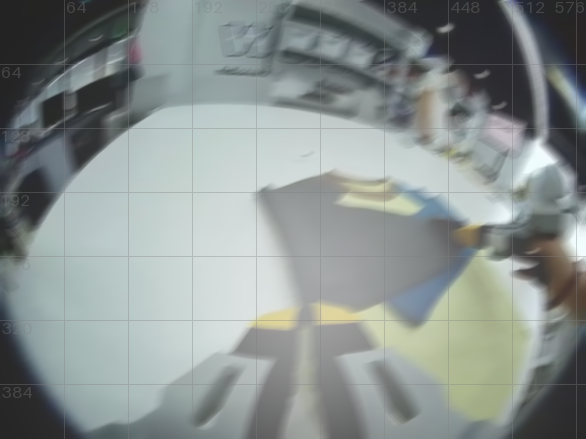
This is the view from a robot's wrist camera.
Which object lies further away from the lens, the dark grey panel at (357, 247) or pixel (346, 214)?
Pixel (346, 214).

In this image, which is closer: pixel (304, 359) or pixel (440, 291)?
Pixel (304, 359).

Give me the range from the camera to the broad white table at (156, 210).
17.4 centimetres.

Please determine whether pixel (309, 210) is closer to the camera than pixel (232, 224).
No.

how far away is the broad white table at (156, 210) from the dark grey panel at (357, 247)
21.8 centimetres.

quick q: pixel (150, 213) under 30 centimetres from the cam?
Yes.

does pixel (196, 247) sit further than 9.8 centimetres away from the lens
Yes.

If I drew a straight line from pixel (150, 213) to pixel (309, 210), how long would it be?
18.0 centimetres.

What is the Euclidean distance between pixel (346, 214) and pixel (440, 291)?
14.6 centimetres.

